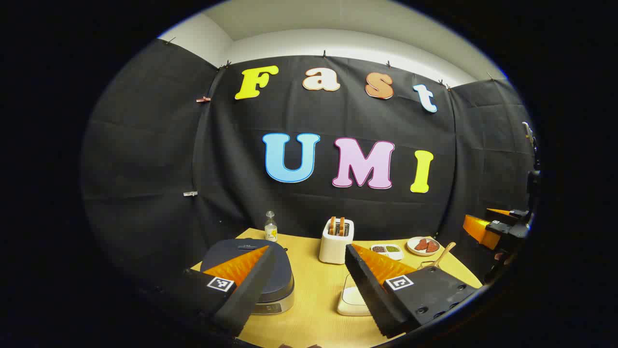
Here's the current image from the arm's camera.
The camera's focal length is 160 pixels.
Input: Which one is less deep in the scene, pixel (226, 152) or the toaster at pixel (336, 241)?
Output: the toaster at pixel (336, 241)
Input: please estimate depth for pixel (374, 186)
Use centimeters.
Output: 82.2cm
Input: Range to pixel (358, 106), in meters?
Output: 0.797m
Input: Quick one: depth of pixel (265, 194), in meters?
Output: 0.869m
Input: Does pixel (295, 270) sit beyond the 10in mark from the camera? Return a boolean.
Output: true
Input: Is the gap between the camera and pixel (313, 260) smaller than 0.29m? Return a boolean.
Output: false
